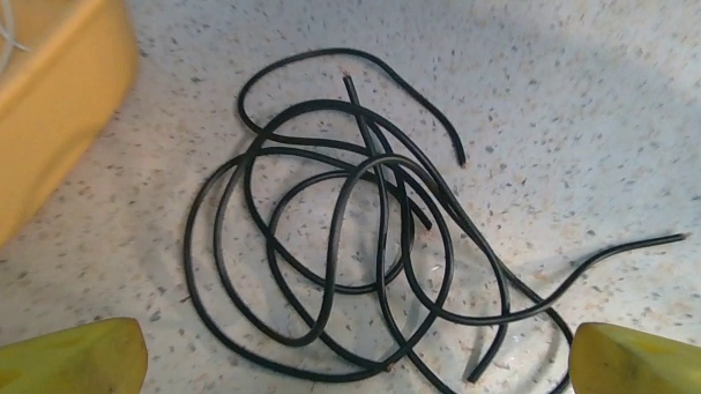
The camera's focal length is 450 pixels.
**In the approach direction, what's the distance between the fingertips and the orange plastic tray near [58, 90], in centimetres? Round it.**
8 centimetres.

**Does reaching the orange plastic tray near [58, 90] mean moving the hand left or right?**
Left.

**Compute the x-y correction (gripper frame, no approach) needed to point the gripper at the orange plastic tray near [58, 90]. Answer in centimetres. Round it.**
10 centimetres to the left; 3 centimetres up.

